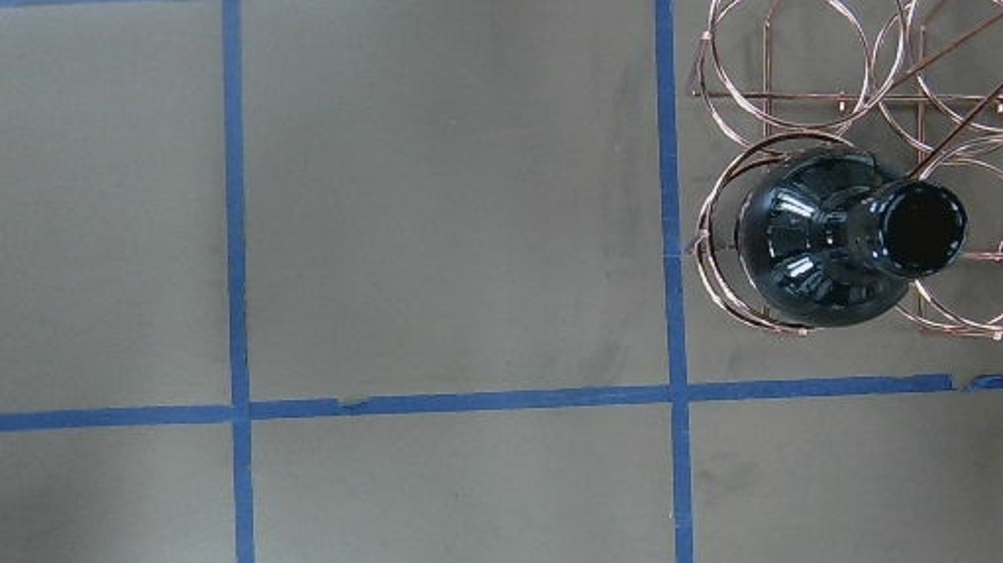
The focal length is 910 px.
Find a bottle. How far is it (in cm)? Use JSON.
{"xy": [835, 232], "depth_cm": 31.4}
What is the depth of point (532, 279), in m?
0.509
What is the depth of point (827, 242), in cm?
32.0
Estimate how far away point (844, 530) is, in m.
0.509
